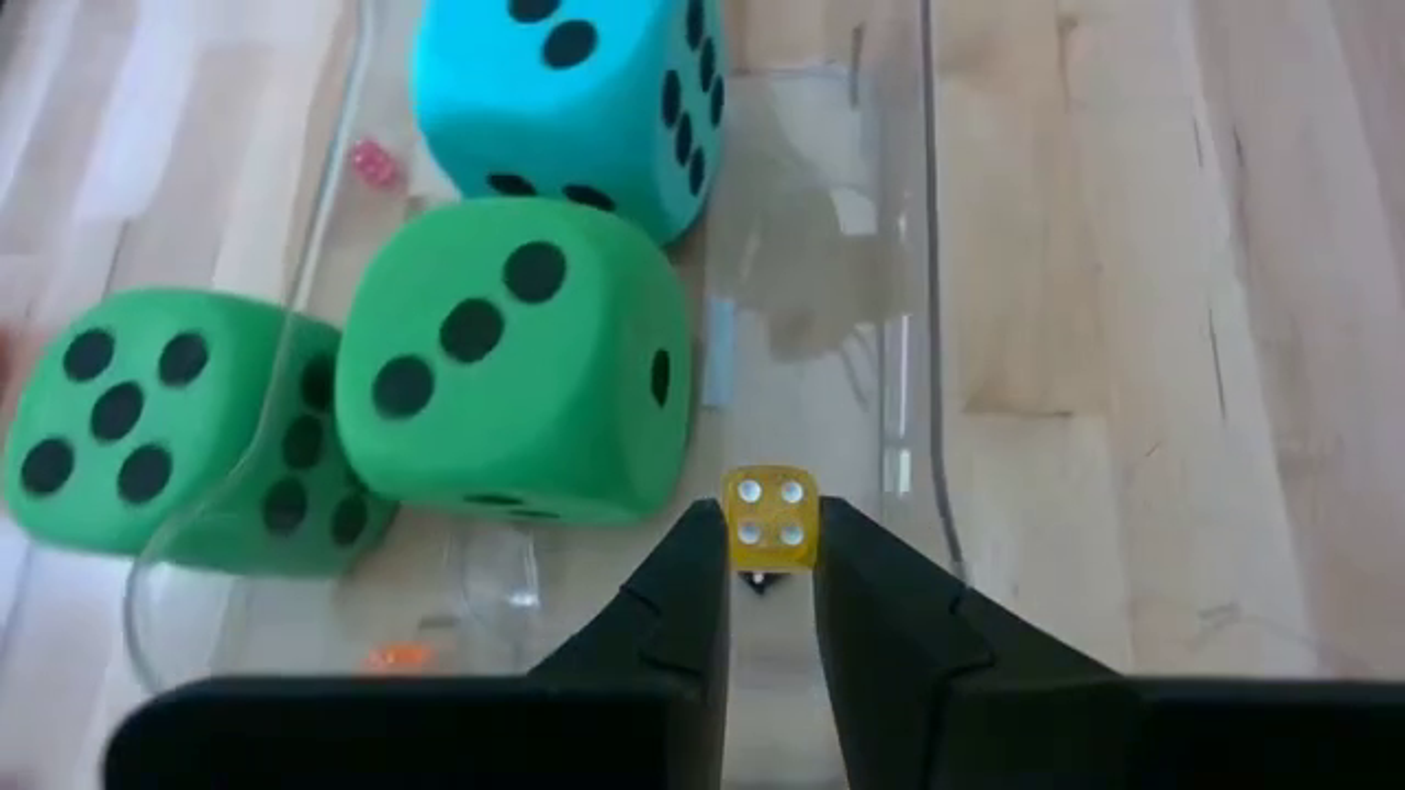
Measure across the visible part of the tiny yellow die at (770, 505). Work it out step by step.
Real size ≈ 1.6 cm
Edges: (766, 466), (777, 573)
Size in the image = sqrt((777 - 766)^2 + (573 - 466)^2) = 108 px
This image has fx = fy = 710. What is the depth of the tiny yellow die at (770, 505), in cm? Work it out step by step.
Depth = focal length * real size / size in the image = 710 * 1.6 / 108 = 10.5 cm
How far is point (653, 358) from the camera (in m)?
0.197
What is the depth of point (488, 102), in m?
0.199
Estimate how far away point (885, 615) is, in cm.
7.1
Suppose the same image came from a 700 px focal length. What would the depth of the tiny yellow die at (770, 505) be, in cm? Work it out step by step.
Depth = focal length * real size / size in the image = 700 * 1.6 / 108 = 10.4 cm
